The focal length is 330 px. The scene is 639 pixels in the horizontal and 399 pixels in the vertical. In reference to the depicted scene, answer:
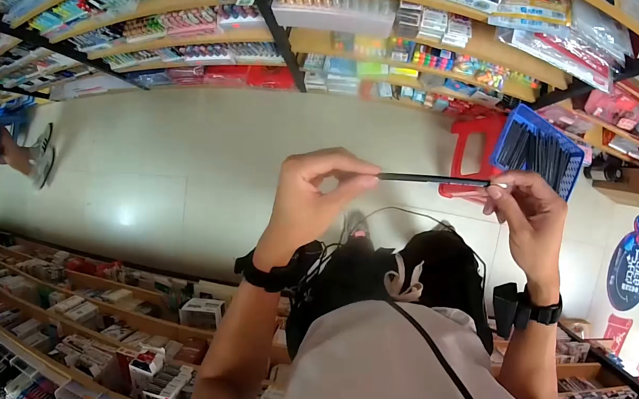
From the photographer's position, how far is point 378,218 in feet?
4.628

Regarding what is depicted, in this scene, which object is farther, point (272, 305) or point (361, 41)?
point (361, 41)

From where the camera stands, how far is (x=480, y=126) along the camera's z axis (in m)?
1.232

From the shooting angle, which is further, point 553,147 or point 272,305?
point 553,147

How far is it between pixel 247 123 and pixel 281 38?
22.08 inches

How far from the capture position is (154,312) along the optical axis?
116.4 cm

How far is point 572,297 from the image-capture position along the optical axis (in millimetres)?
1424

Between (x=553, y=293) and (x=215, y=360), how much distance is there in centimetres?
41.9

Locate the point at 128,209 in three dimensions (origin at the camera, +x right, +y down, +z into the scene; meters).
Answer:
(-1.086, 0.010, 1.609)

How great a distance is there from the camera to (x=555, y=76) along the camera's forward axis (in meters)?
0.718

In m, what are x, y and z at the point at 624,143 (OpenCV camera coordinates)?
(1.423, -0.358, 1.025)

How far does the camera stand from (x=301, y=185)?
323 mm

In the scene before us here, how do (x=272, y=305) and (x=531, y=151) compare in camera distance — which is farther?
(x=531, y=151)

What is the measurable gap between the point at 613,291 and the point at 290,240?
2.271 metres

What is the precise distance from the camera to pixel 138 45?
962 millimetres

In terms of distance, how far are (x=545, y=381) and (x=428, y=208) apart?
119.6cm

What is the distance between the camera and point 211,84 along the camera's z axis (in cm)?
133.6

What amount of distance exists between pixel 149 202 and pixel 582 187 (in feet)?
7.614

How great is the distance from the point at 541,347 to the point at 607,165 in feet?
5.012

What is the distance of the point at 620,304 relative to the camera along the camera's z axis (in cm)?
140.8

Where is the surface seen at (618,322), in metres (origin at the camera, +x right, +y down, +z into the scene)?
(2.092, 0.787, 1.424)
